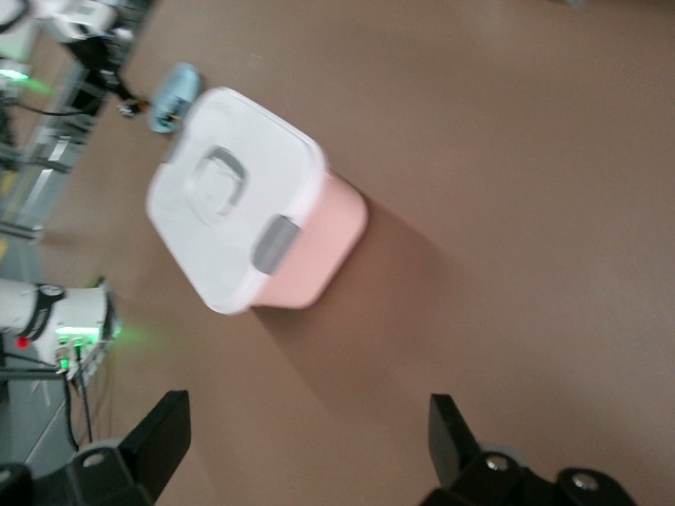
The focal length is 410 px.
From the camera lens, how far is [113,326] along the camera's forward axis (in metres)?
0.93

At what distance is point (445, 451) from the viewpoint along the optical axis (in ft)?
0.41

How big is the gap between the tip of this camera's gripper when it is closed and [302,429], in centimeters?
42.5

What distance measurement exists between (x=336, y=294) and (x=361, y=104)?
301mm

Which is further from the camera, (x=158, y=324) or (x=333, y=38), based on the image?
(x=158, y=324)

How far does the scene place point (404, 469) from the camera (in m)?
0.45

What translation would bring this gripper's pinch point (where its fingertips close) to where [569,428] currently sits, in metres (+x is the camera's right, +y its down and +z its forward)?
(0.223, 0.101, 0.211)

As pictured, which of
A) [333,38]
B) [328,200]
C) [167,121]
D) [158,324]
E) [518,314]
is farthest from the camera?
[167,121]

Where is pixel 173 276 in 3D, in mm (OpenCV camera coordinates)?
(-339, 45, 830)

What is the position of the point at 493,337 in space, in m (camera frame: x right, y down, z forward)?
(0.163, 0.089, 0.434)

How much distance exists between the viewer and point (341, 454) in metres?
0.51

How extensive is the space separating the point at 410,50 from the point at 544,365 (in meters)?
0.47

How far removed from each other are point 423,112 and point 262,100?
37.5 centimetres

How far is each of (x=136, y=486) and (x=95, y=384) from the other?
987 millimetres

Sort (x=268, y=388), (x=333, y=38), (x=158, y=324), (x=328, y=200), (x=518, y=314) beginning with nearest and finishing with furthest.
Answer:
(x=518, y=314), (x=328, y=200), (x=268, y=388), (x=333, y=38), (x=158, y=324)

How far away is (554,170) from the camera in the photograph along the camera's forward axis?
1.446 feet

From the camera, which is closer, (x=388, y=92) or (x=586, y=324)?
(x=586, y=324)

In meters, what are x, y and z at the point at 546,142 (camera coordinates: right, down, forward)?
(0.231, -0.125, 0.453)

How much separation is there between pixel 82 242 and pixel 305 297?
902mm

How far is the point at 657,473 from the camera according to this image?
332 millimetres

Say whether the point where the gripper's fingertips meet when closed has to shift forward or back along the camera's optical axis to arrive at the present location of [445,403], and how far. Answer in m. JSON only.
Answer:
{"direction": "back", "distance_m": 0.026}

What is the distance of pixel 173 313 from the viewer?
31.35 inches

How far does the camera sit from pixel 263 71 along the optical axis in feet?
2.72

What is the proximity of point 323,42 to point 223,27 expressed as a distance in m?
0.39

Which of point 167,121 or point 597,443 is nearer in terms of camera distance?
point 597,443

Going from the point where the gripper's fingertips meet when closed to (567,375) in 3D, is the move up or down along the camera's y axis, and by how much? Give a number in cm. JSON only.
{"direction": "down", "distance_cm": 5.6}

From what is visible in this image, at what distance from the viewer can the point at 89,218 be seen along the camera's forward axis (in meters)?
1.16
